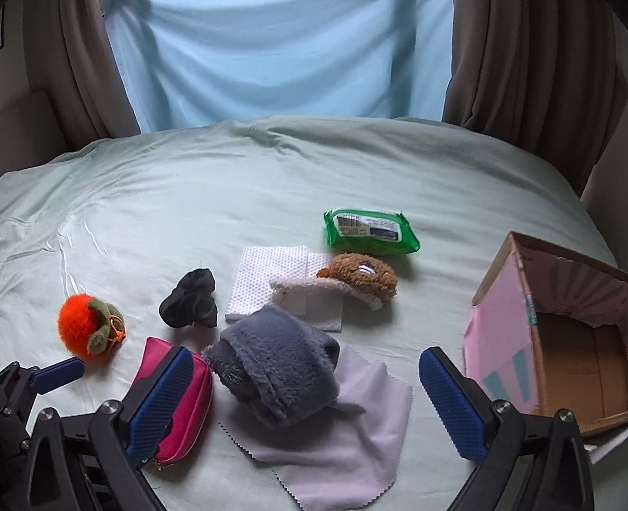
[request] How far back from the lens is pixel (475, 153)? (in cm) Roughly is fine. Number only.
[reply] 43
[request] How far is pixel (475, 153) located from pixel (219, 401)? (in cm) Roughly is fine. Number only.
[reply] 57
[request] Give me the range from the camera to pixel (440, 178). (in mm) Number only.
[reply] 398
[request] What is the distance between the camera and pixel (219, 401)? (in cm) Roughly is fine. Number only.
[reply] 18
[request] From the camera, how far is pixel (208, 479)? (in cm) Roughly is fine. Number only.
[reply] 14
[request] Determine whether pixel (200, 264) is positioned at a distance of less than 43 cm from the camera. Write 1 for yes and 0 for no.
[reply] 1
